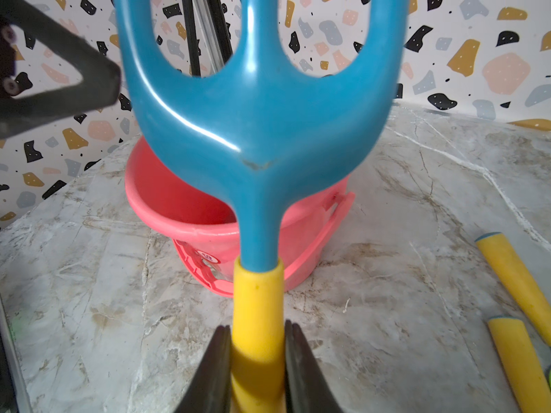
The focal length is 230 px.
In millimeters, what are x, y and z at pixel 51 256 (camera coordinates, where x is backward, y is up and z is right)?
(-380, -82, -397)

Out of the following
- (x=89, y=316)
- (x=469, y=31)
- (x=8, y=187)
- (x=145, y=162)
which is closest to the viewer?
(x=145, y=162)

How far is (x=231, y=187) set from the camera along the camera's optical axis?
0.214 ft

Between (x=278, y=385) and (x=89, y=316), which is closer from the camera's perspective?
(x=278, y=385)

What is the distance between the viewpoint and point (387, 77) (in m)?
0.061

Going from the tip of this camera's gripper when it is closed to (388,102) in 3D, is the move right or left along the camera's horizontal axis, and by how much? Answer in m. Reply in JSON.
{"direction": "right", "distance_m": 0.037}

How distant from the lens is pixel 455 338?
250mm

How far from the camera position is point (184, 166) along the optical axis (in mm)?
67

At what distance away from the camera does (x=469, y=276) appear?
283mm

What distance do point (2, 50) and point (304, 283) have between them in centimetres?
30.4

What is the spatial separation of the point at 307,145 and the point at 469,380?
0.291 m

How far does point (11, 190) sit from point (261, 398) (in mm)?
714

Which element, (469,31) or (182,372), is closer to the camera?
(182,372)

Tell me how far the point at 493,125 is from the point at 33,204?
0.956 meters

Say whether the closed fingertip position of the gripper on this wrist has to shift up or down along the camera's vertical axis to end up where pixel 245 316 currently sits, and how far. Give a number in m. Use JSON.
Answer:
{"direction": "up", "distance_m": 0.017}

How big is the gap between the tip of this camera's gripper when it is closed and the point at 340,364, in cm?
19.6

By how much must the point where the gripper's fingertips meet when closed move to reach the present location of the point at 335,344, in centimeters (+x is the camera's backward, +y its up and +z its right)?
(-16.2, -8.9, 7.0)

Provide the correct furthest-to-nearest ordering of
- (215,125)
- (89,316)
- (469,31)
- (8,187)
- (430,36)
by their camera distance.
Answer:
1. (8,187)
2. (430,36)
3. (469,31)
4. (89,316)
5. (215,125)

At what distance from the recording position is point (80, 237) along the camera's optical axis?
1.301 ft

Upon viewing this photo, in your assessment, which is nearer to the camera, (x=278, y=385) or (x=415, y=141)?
(x=278, y=385)

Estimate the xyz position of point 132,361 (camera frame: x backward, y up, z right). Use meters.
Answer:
(-0.268, -0.175, -0.173)

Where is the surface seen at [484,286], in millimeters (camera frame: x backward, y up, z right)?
(-275, -82, 230)

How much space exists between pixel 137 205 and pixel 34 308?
34.4 cm

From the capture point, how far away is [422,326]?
259 mm

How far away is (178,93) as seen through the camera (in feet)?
0.193

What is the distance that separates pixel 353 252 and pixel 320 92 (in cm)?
28.5

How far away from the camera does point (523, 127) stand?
0.415 m
